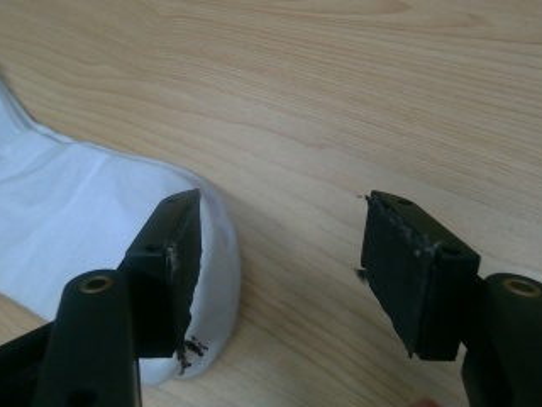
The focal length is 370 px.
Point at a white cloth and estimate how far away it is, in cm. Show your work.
Position in the image: (24, 209)
Endpoints: (14, 299), (99, 147)
Size in the image = sqrt((99 - 14)**2 + (299 - 147)**2) = 174 px
Physical size ~ 8.7 cm
Depth = focal length * physical size / size in the image = 370 * 8.7 / 174 = 18.5 cm
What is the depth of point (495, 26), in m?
0.177
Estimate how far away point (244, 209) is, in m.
0.168
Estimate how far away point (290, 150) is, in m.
0.175
